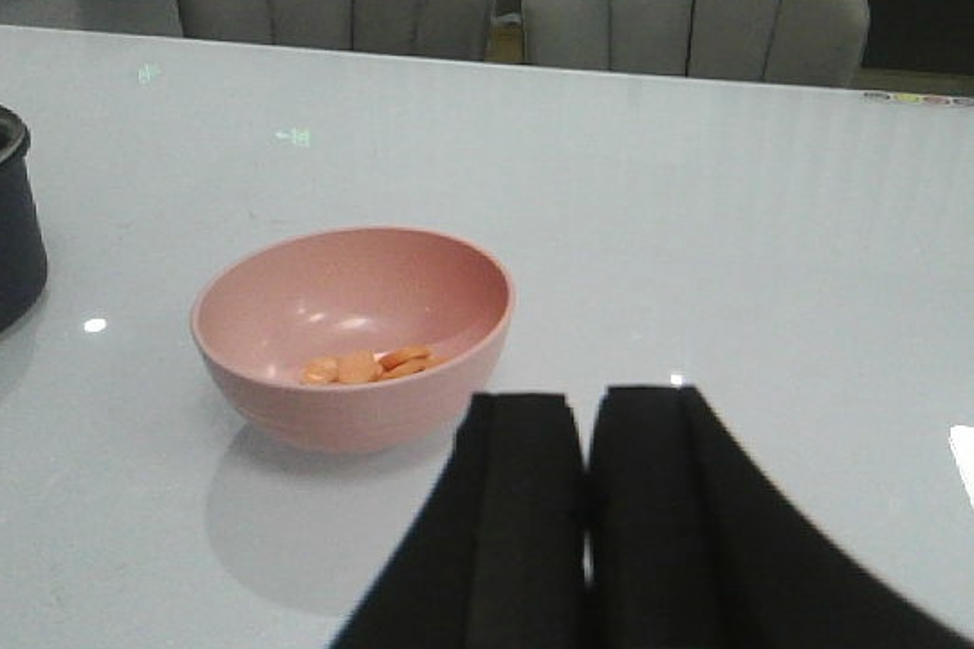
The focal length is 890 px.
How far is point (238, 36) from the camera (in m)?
1.380
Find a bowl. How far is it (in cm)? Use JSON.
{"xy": [347, 289], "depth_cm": 44.0}
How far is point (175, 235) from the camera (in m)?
0.549
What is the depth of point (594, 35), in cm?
130.0
